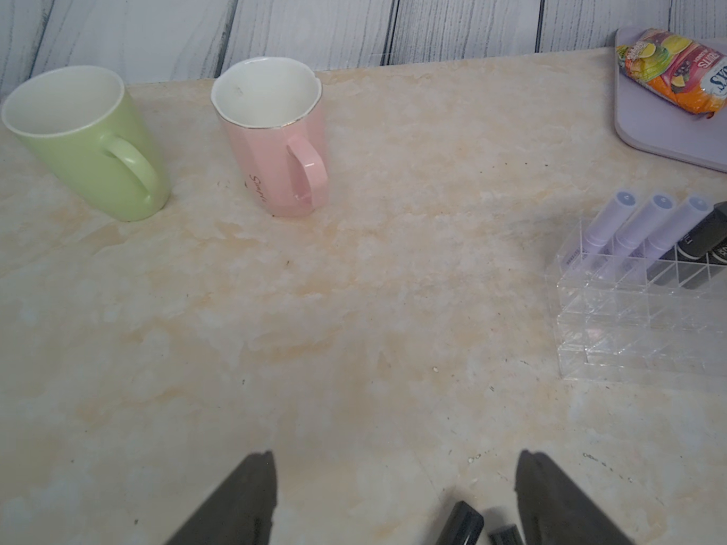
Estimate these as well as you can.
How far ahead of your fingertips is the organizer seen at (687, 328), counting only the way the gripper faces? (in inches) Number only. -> 7.2
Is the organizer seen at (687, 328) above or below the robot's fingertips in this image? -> above
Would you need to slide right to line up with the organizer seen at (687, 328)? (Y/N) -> Y
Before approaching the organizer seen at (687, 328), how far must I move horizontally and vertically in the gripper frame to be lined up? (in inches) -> 10.1 right; 3.8 down
